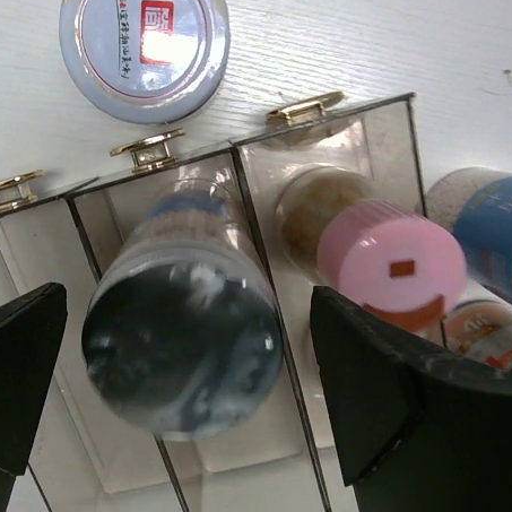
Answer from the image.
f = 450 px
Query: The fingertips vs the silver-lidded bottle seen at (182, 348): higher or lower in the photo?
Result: higher
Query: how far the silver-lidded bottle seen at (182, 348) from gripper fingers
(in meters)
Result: 0.029 meters
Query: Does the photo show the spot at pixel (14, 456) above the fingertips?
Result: no
